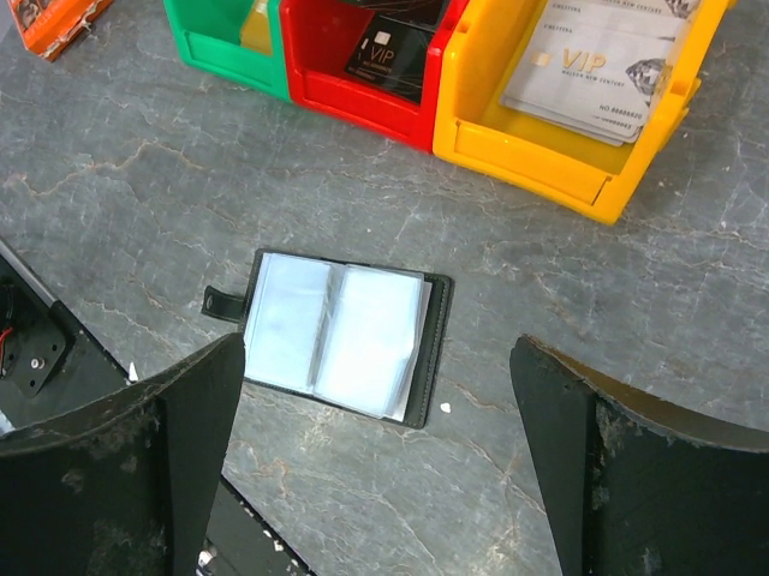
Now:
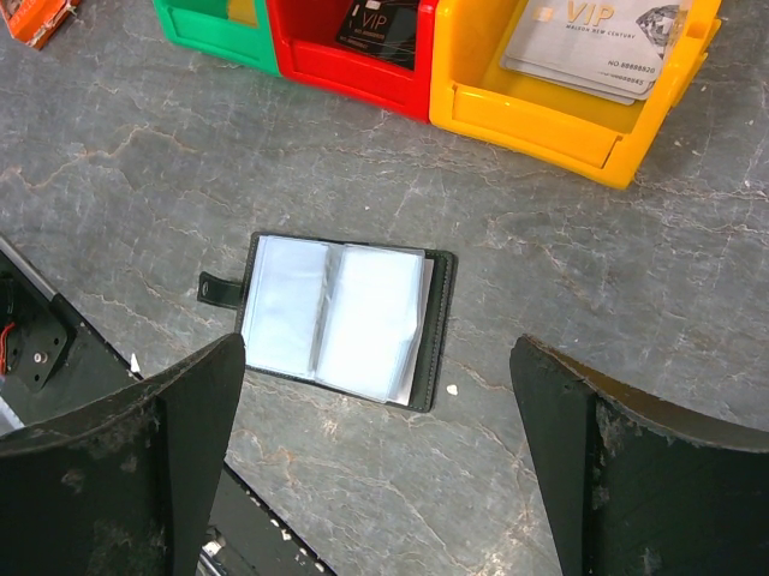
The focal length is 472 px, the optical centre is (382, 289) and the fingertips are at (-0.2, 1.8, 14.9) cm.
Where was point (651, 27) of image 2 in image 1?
[639, 77]
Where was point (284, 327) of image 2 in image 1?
[285, 342]
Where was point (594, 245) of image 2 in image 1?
[582, 275]
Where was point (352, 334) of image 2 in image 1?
[351, 351]
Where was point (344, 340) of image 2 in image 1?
[343, 356]
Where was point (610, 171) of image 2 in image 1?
[600, 207]
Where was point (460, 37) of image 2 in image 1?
[465, 78]
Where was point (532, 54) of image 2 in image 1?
[530, 95]
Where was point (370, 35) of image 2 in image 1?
[378, 67]
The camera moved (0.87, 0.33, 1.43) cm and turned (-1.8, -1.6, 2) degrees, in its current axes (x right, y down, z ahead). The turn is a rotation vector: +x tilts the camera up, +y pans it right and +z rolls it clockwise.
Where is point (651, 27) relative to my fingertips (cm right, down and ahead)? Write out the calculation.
In image 1: (639, 77)
Lens distortion: small
With the camera's turn undone = (639, 77) rotated by (1.8, 1.6, -2) degrees = (652, 46)
Parallax in y = 46 - 27 = 19 px
Pixels from centre = 46 - 289 = -243 px
Depth = (focal length · move down - pixels from centre · move ahead) / parallax = (472 · 0.33 - (-243) · 1.43) / 19 = (155.76 - (-347.49)) / 19 = 503.25 / 19 = 26.5 cm
Right of the camera ≈ 15.3 cm
Down from the camera ≈ -15.0 cm
Offset = (right, down, depth) - fingertips = (15.3, -15.0, 26.5) - (-0.2, 1.8, 14.9) = (15.5, -16.8, 11.6) cm
Between the fingers? no
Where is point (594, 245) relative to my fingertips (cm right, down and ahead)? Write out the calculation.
In image 1: (582, 275)
Lens distortion: small
With the camera's turn undone = (582, 275) rotated by (1.8, 1.6, -2) degrees = (597, 253)
Parallax in y = 253 - 245 = 8 px, too small to triangulate
Depth ≈ 27.5 cm
Right of the camera = (x - centre x) · depth / focal length = (594 - 382) · 27.5 / 472 = 12.4 cm
Down from the camera = (y - centre y) · depth / focal length = (245 - 289) · 27.5 / 472 = -2.6 cm
Offset = (right, down, depth) - fingertips = (12.4, -2.6, 27.5) - (-0.2, 1.8, 14.9) = (12.6, -4.4, 12.6) cm
Between the fingers? no
